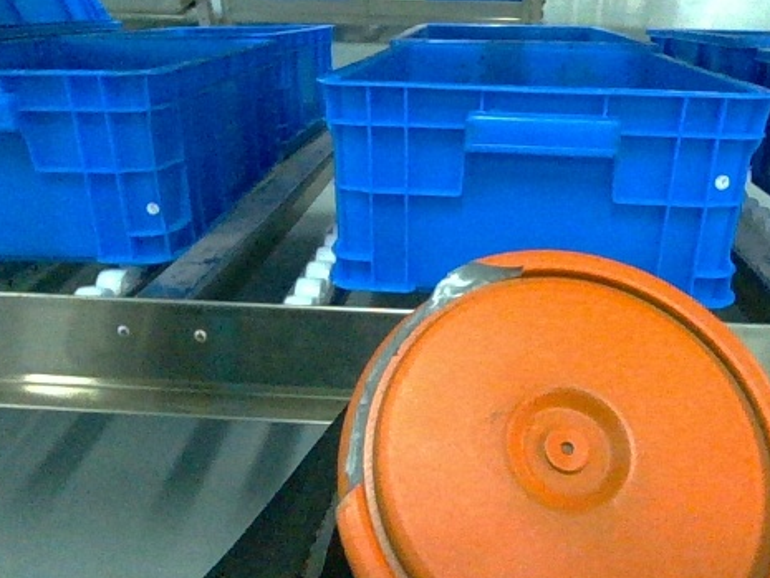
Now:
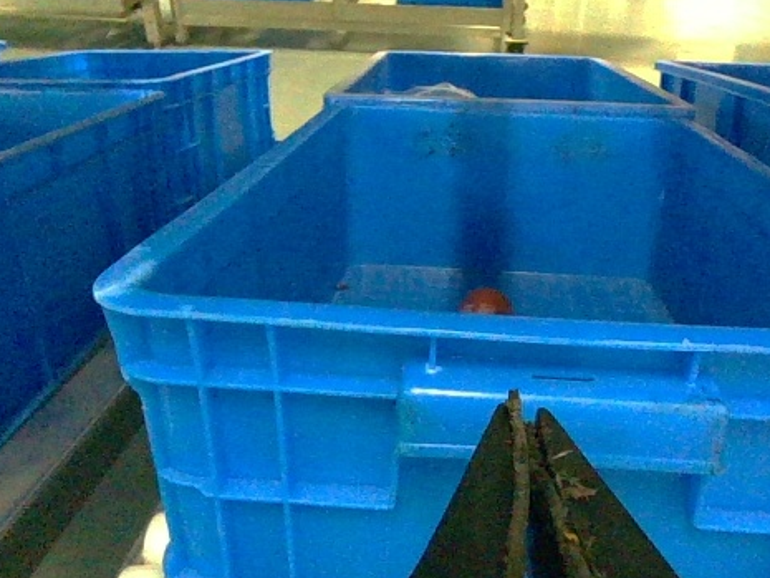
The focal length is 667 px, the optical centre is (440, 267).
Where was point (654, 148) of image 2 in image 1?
[628, 72]
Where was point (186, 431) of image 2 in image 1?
[356, 157]
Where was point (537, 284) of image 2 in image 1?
hidden
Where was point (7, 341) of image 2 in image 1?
[209, 173]
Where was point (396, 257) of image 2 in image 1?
hidden
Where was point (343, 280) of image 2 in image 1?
hidden
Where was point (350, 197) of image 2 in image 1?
hidden
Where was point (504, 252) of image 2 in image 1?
hidden
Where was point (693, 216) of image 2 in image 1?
hidden
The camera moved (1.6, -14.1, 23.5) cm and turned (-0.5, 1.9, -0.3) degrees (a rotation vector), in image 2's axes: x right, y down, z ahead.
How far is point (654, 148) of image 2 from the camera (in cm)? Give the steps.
Match in image 1: (628, 72)
Lens distortion: small
Without the rotation = (628, 72) rotated by (0.5, -1.9, 0.3) degrees = (606, 68)
Shift in y = 68 - 148 = -80 px
Pixels from centre = 68 - 267 = -199 px
Depth = (focal length × move down - pixels from centre × move ahead) / shift = (667 × (-14.1) - (-199) × 23.5) / (-80) = (-9404.7 - (-4676.5)) / (-80) = -4728.2 / (-80) = 59.1 cm
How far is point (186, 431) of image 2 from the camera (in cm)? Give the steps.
Match in image 1: (356, 157)
Lens distortion: small
Without the rotation = (356, 157) rotated by (0.5, -1.9, 0.3) degrees = (334, 150)
Shift in y = 150 - 431 = -281 px
Pixels from centre = 150 - 267 = -117 px
Depth = (focal length × move down - pixels from centre × move ahead) / shift = (667 × (-14.1) - (-117) × 23.5) / (-281) = (-9404.7 - (-2749.5)) / (-281) = -6655.2 / (-281) = 23.7 cm
